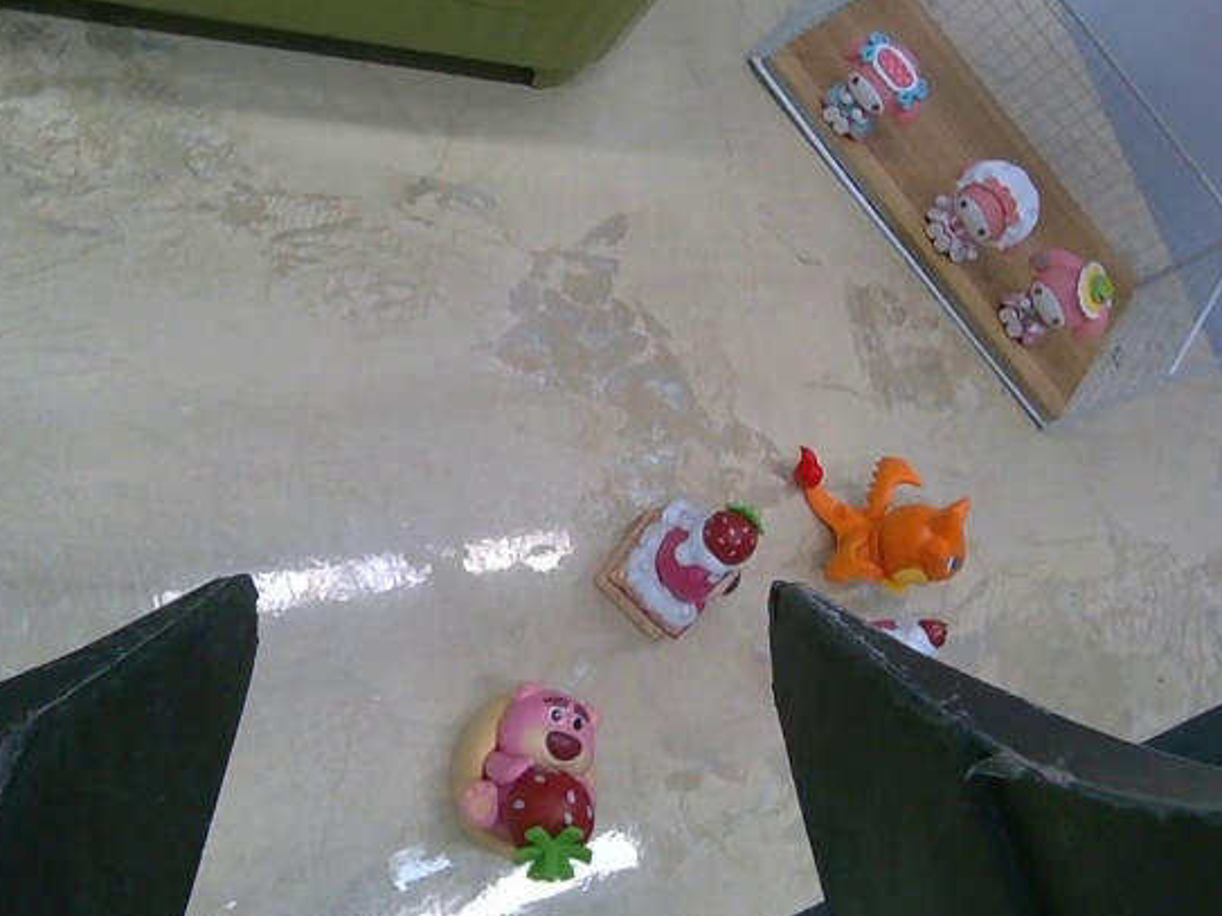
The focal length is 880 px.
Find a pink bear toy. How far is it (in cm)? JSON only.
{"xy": [1070, 298], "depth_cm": 50.7}
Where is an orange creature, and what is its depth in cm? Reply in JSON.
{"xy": [894, 545], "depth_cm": 41.0}
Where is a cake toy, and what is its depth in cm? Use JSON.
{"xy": [680, 559], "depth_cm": 34.6}
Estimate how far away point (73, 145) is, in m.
0.340
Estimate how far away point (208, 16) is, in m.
0.366
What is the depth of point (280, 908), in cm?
29.0
